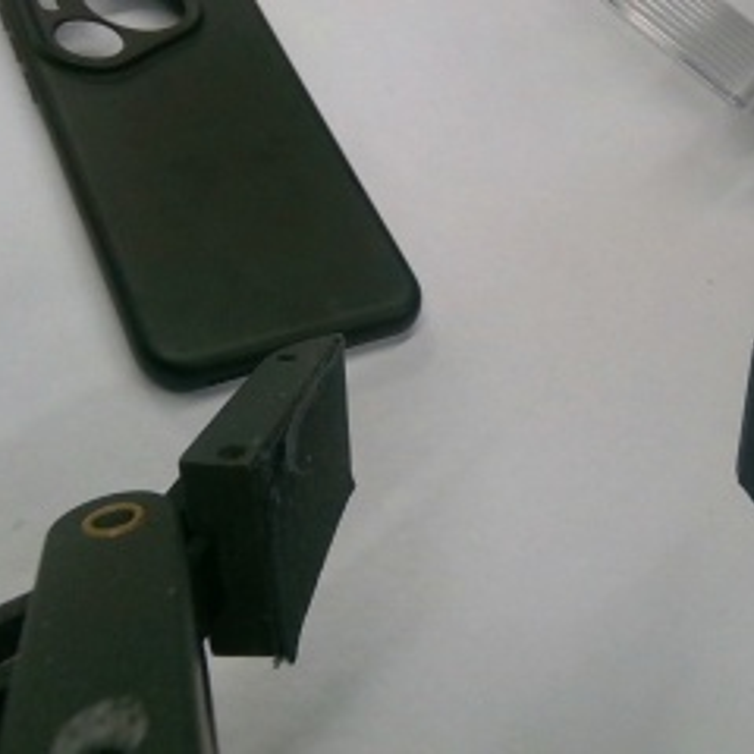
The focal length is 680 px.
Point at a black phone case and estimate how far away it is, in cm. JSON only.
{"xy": [249, 252], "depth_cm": 18.4}
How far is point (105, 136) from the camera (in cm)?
18.7
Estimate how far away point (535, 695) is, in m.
0.160
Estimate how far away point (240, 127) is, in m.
0.204
